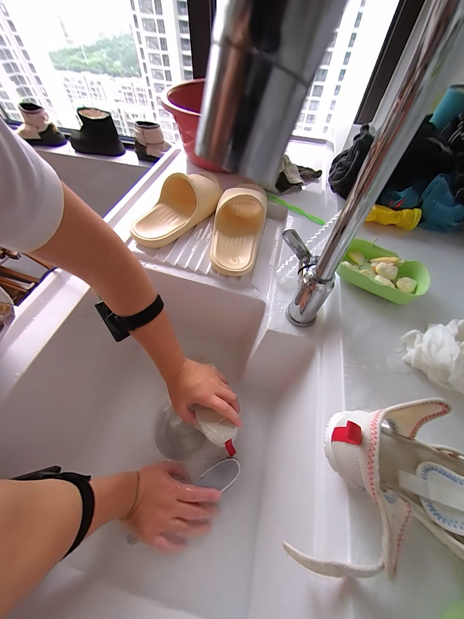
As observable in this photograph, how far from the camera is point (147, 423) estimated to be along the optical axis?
0.45 meters

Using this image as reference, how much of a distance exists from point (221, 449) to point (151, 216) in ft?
1.54

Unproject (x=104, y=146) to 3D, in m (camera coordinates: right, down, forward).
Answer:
(-0.597, -0.763, 1.049)

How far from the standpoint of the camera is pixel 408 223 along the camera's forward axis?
1.314 feet

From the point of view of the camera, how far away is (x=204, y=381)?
390mm

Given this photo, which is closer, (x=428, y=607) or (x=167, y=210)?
(x=428, y=607)

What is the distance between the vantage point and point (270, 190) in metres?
0.56

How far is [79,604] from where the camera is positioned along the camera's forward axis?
27.2 centimetres

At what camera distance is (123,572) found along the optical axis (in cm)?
32.0

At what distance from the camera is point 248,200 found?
1.689 feet

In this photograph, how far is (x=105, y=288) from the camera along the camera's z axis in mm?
270

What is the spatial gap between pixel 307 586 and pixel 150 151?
129.8 centimetres

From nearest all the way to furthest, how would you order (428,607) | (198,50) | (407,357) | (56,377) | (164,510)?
(428,607) < (407,357) < (164,510) < (56,377) < (198,50)

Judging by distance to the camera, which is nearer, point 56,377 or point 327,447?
point 327,447

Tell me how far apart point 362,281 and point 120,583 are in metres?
0.54

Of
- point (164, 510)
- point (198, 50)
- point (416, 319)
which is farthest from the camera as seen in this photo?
point (198, 50)

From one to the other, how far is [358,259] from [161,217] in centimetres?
37.9

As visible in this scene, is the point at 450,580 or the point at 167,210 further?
the point at 167,210

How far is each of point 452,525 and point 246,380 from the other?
349mm

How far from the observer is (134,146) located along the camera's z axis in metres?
1.00

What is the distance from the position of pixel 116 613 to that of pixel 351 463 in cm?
35.6

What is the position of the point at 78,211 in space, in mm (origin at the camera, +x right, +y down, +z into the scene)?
(-155, -99, 227)

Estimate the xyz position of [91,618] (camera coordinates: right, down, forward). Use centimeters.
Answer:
(-16.3, 35.8, 26.1)
